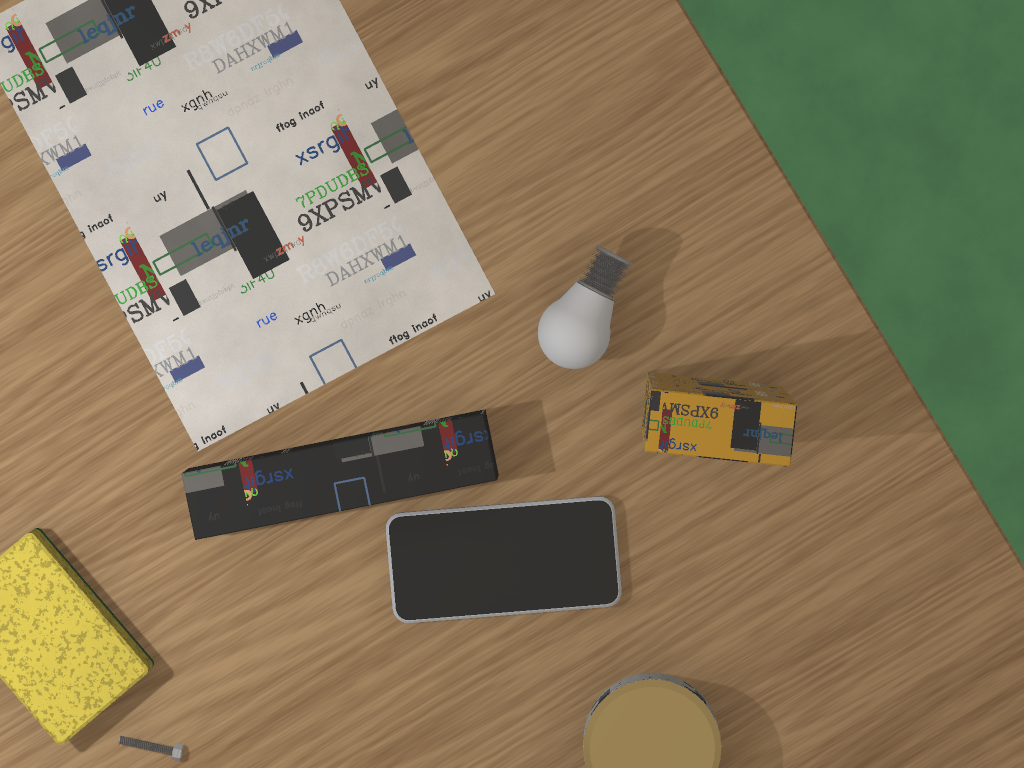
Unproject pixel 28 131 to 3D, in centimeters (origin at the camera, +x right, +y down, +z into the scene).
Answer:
(-30.0, -15.7, 212.1)

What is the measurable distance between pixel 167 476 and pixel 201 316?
0.336ft

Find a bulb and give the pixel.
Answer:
(583,315)

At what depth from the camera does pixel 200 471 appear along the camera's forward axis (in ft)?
6.869

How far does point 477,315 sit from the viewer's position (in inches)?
83.54

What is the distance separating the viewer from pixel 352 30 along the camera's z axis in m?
2.112

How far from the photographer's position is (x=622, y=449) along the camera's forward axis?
2.125 metres

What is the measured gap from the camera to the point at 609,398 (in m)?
2.123

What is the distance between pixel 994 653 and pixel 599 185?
38.1 centimetres

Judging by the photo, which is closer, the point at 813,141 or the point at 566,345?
the point at 566,345

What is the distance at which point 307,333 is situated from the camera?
6.972 feet

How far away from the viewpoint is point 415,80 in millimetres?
2114

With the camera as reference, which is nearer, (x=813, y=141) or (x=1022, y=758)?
(x=1022, y=758)

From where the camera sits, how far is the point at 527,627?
2.134 m

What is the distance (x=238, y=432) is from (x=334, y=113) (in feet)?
0.680

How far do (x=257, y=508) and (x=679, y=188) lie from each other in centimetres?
32.6

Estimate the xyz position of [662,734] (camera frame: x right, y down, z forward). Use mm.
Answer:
(92, 215, 2100)
